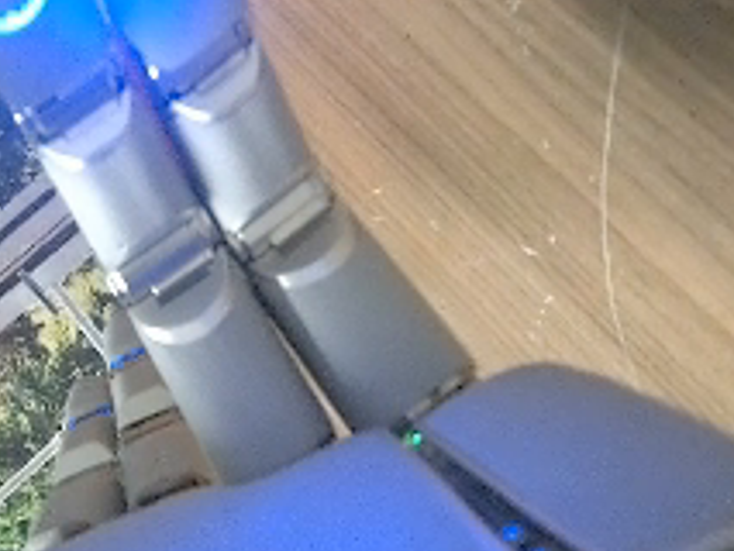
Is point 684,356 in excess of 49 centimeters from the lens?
no
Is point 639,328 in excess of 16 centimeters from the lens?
yes
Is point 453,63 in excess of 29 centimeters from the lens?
no
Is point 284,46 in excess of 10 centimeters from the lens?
yes
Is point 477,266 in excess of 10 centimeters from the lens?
yes
